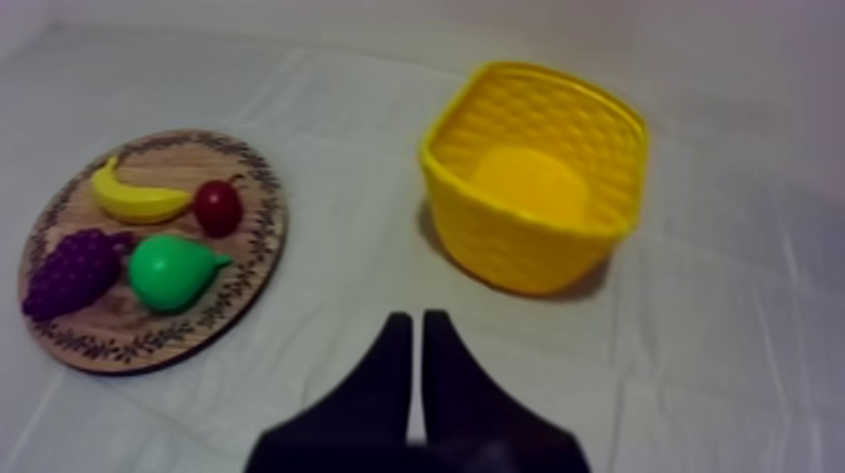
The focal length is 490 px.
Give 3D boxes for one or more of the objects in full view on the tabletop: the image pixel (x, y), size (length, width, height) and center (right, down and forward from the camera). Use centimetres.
yellow basket: [533, 174], [21.8, 18.3, 10.8], [10.5, -5.8, 44.3] cm

